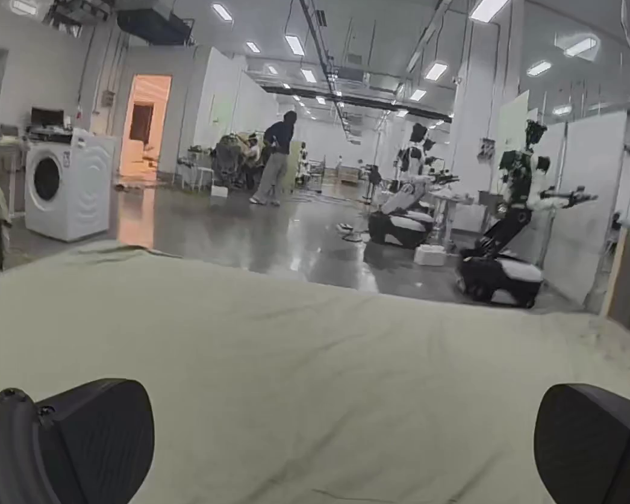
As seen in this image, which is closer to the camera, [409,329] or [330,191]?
[409,329]

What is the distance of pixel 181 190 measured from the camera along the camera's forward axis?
637.5 centimetres

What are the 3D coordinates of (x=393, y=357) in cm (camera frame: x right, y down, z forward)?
(16.4, 22.9, 70.0)

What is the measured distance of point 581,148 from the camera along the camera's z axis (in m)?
2.520

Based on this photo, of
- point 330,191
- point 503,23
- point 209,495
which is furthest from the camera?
point 330,191

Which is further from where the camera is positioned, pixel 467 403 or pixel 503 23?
pixel 503 23

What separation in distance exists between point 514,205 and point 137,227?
3652 millimetres

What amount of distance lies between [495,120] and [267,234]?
4743 millimetres

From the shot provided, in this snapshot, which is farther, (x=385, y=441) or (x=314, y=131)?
(x=314, y=131)

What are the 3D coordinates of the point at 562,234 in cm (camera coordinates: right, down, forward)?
(248.1, -12.8, 284.7)

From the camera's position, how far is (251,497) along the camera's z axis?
33.0 cm

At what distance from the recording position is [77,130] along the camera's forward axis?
6.882 feet

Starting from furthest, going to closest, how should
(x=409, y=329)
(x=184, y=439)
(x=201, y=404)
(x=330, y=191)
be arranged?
1. (x=330, y=191)
2. (x=409, y=329)
3. (x=201, y=404)
4. (x=184, y=439)

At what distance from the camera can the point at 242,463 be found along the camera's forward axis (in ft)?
1.249

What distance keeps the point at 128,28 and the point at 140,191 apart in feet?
12.078

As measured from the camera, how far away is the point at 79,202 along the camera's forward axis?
91.47 inches

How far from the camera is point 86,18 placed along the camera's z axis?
5.209 meters

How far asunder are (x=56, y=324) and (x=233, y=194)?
6.248 meters

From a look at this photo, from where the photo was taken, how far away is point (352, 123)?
7574 mm

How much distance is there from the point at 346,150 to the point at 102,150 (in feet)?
19.694

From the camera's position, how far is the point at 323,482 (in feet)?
1.206

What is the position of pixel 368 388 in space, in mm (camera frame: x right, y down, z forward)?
(92, 248, 583)

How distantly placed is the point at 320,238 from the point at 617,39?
8018mm
